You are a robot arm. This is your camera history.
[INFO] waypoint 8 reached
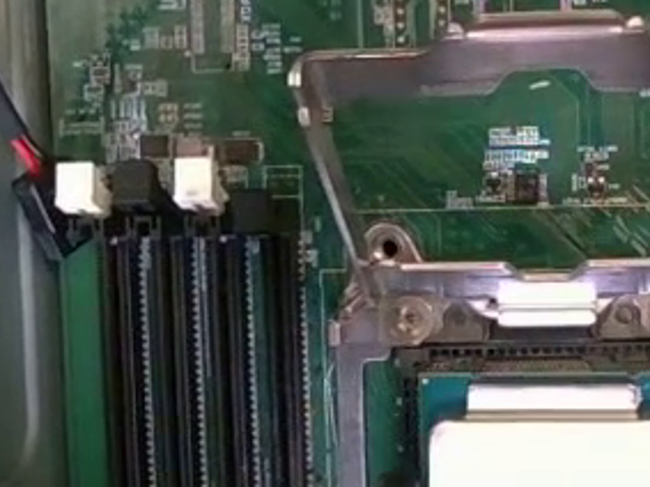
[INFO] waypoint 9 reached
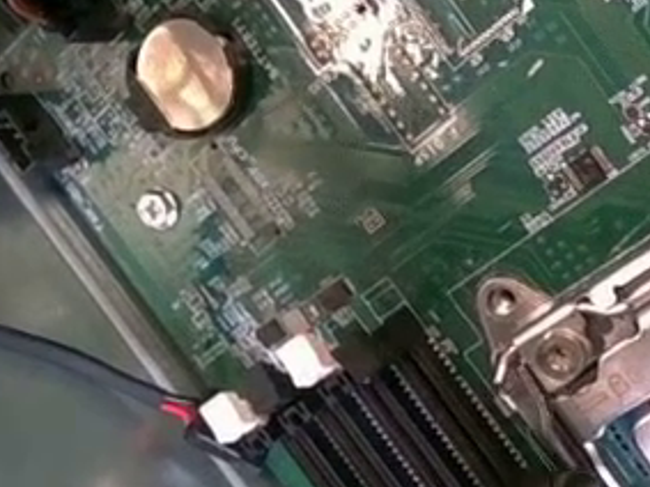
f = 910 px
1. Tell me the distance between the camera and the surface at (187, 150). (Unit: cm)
The surface at (187, 150) sits about 18.0cm away.
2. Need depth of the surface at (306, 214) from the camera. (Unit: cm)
I'd say 17.2cm.
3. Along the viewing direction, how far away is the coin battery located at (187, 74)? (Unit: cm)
17.0cm or so.
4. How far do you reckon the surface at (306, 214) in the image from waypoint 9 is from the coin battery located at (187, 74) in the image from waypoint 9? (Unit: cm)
approx 3.3cm
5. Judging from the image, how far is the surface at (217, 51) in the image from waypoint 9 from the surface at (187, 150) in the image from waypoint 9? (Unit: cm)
Around 2.3cm, point to point.
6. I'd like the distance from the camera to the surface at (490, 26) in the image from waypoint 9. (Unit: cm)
The depth is 15.0cm.
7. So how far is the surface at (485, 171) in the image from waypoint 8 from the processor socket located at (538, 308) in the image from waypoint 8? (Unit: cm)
Looks like 2.8cm.
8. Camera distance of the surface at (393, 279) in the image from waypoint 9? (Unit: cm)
Roughly 16.8cm from the viewpoint.
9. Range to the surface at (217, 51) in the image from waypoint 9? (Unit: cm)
The depth is 16.6cm.
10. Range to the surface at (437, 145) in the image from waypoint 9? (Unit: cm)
I'd say 15.8cm.
